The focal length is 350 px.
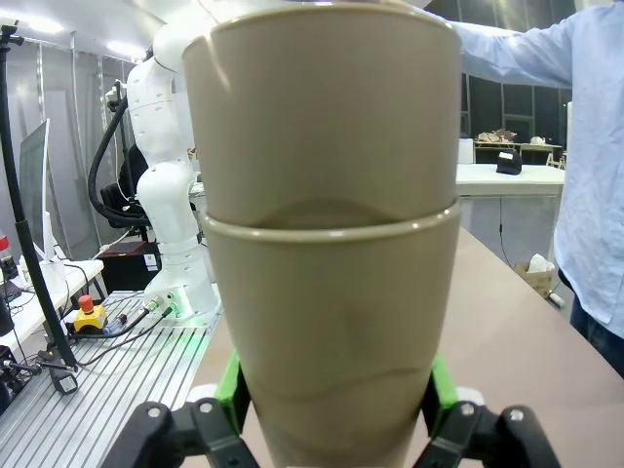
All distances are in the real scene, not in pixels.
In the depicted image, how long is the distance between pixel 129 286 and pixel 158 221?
165.9cm

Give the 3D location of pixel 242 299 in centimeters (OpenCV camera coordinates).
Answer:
(-1.6, 1.2, 8.0)

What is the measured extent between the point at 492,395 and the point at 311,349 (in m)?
0.403

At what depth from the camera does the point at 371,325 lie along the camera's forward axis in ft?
0.247

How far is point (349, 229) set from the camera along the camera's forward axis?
0.067m

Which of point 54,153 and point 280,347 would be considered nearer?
point 280,347

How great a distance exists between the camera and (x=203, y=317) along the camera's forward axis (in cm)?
85.0

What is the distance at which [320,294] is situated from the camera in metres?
0.071

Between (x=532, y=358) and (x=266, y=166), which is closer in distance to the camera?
(x=266, y=166)

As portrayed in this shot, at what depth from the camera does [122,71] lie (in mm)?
4118

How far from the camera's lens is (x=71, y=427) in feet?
1.608

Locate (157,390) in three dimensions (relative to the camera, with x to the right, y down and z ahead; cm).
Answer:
(-31.1, 28.9, 61.4)

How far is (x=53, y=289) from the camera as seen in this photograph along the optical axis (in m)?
0.798

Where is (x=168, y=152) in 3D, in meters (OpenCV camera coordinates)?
(-0.318, -0.207, 0.708)

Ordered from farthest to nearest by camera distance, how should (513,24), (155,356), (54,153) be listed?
(513,24), (54,153), (155,356)

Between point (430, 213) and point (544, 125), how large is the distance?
7.261 metres

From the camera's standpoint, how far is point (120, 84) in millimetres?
1990

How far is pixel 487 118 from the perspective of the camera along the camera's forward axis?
5.535 metres

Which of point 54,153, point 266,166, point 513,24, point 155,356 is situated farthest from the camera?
point 513,24

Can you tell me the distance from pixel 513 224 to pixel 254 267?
119.46 inches

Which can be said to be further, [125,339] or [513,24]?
[513,24]

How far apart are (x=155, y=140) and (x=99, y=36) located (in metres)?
3.982

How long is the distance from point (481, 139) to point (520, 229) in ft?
11.506
